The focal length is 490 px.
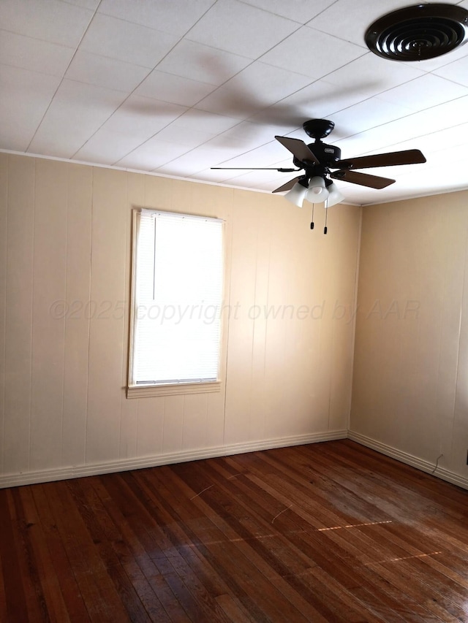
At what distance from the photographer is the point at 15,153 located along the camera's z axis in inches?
150

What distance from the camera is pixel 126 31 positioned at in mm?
1911

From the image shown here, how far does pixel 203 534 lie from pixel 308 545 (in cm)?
71

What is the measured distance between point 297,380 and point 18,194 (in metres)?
3.25

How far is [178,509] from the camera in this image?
3.67m

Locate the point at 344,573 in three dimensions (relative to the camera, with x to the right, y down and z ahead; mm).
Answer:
(671, 1591, 2947)

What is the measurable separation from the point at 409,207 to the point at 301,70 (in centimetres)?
312

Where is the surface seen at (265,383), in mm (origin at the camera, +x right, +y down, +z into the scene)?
(332, 749, 5082)

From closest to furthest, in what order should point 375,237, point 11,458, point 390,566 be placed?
point 390,566, point 11,458, point 375,237

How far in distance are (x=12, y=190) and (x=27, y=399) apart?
1.68 meters

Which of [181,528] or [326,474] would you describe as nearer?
[181,528]

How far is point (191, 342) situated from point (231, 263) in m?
0.88

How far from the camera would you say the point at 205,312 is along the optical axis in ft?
15.4

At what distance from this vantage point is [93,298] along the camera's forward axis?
420 cm

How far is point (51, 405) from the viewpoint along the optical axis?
13.4ft

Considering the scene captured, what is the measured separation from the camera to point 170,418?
181 inches

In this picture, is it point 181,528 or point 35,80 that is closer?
point 35,80

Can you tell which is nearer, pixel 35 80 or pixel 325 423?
pixel 35 80

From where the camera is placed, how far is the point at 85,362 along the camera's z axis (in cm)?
419

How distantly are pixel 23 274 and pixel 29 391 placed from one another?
96 cm

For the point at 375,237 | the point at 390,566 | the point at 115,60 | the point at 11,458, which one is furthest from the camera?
the point at 375,237

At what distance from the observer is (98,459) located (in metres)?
4.28

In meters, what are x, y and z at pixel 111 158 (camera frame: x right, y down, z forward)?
(-0.99, -1.23, 3.93)
